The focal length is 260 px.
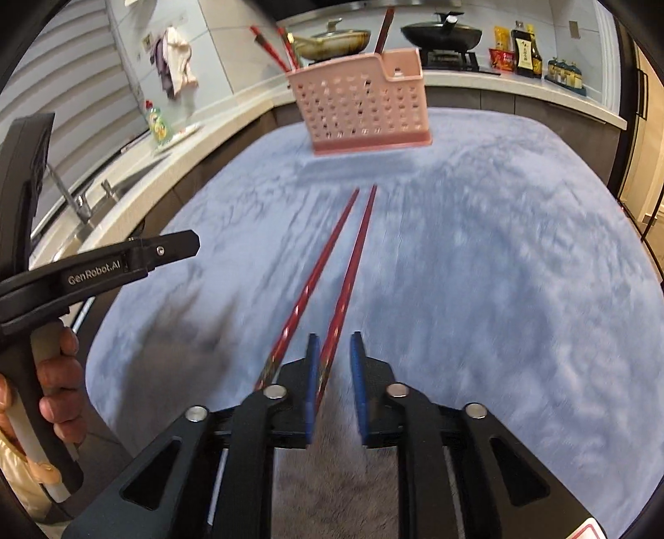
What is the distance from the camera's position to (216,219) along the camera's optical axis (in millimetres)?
325

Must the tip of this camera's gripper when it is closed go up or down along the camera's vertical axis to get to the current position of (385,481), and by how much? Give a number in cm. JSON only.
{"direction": "down", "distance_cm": 7.1}

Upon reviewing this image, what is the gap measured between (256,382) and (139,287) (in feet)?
0.835

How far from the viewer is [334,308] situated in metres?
0.184

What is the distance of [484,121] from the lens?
0.354 meters

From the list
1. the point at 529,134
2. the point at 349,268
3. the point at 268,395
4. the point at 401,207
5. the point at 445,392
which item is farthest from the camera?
the point at 529,134

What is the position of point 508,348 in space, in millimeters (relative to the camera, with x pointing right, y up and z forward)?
(108, -43, 128)

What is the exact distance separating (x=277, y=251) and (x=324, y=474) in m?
0.194

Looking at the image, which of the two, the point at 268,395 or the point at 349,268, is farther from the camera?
the point at 349,268

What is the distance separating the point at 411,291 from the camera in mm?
176

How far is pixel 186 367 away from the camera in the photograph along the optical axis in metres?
0.181

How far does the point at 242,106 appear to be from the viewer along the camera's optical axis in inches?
27.32

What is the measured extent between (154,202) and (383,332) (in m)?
0.475

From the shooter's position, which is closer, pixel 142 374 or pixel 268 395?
pixel 268 395

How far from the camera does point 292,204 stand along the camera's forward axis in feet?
0.954

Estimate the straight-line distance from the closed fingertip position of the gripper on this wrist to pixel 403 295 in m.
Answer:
0.071

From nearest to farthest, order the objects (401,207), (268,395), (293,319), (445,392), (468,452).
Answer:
(468,452) → (268,395) → (445,392) → (293,319) → (401,207)

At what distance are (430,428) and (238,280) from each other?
8.31 inches

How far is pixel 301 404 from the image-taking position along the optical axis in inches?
2.97

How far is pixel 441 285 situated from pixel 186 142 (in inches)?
28.62

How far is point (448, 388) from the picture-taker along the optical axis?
127mm

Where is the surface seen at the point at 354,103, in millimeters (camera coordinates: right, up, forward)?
(28, 237, 289)

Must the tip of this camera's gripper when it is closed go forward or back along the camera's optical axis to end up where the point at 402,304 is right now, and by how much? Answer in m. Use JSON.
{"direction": "forward", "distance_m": 0.042}

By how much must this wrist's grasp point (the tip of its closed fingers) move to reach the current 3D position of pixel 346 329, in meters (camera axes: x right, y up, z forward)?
(0.007, 0.002, 0.042)

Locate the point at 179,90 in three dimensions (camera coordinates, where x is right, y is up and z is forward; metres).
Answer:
(-0.563, 0.692, 0.622)

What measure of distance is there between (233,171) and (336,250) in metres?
0.350

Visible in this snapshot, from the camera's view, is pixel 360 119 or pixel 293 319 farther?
pixel 360 119
